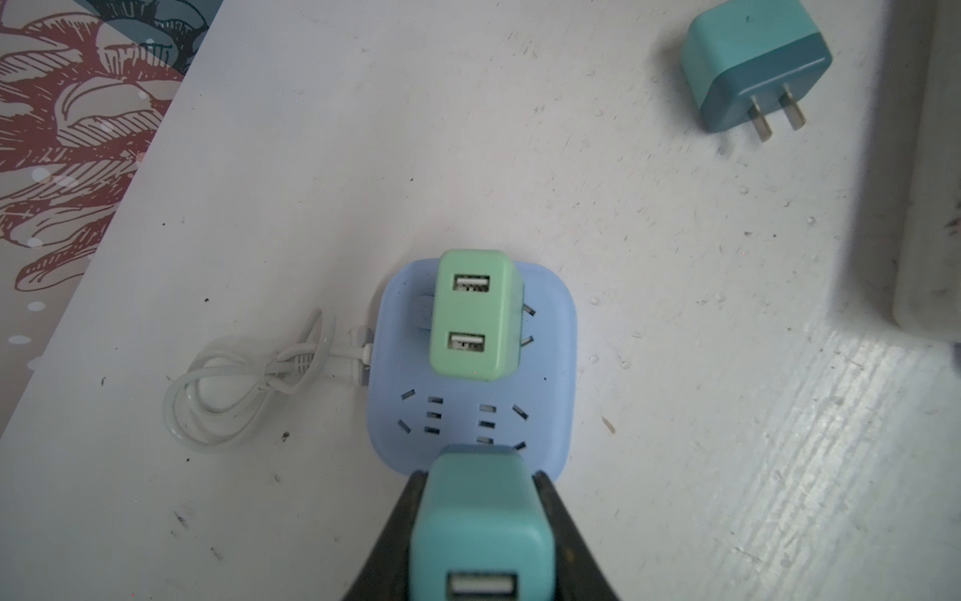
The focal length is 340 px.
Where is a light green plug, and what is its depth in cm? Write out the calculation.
Position in the image: (476, 315)
Edge pixels: (472, 379), (483, 250)
Size in pixels = sqrt((483 - 472)^2 + (379 - 250)^2) = 129 px
Physical size ≈ 3.9 cm
Depth = focal length * physical size / size in pixels = 340 * 3.9 / 129 = 10.3 cm
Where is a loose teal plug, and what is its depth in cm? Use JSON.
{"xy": [754, 67], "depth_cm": 14.4}
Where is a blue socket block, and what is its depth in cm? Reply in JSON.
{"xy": [470, 410], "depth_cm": 15.1}
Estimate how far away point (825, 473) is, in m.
0.138
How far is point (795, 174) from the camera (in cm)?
15.6
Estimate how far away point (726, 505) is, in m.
0.146
